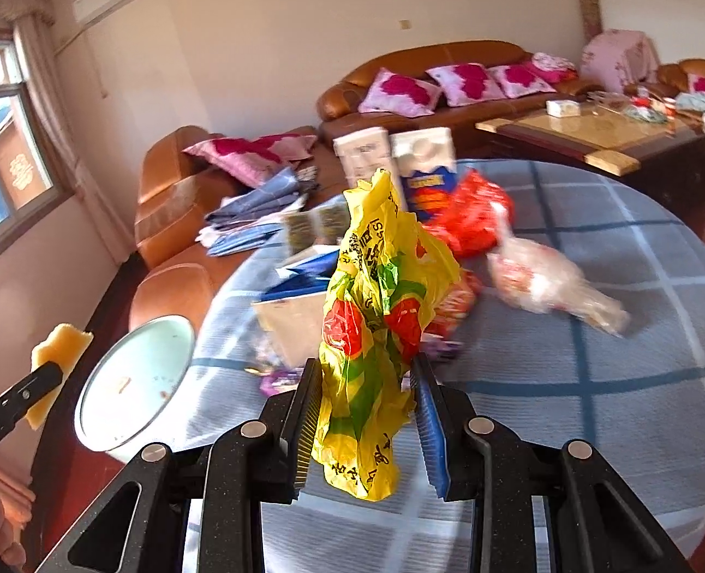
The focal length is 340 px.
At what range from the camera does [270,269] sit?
414 mm

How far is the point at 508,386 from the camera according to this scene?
212 millimetres

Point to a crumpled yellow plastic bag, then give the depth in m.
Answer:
(372,322), 0.111 m

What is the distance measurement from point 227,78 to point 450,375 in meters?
2.775

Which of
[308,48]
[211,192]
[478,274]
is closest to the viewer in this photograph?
[478,274]

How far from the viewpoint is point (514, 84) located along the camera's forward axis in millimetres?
1970

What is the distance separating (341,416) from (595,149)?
122.4 cm

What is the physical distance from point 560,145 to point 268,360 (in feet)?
3.895

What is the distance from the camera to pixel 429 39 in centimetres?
231.6

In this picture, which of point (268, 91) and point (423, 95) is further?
point (268, 91)

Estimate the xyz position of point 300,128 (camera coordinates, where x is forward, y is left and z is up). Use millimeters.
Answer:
(2344, 402, 1196)

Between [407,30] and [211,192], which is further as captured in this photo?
[407,30]

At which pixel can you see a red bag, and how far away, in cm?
(476, 218), 33.3 cm

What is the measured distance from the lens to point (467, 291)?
0.275 meters

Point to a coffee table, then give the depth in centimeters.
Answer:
[602,136], 93.1 centimeters

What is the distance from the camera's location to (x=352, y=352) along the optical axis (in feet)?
0.339

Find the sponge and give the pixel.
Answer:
[58, 354]

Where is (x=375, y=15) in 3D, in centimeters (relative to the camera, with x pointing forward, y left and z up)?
(213.4, -17.5, 225.9)

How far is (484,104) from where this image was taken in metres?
1.915

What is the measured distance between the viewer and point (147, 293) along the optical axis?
40.95 inches

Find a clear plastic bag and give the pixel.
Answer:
[547,284]

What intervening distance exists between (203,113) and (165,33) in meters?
0.826
